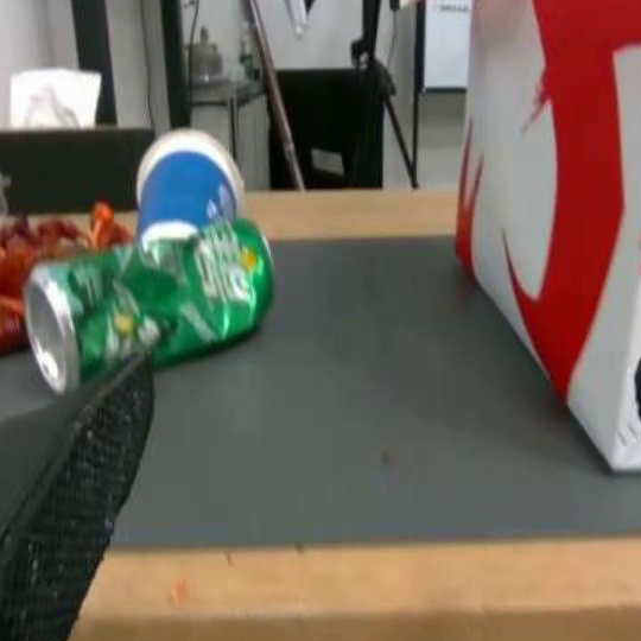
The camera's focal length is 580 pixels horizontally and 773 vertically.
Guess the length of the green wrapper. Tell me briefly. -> Best guess, 147 millimetres.
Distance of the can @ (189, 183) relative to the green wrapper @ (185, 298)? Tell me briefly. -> Somewhere around 134 millimetres.
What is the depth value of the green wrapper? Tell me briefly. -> 347 millimetres from the camera.
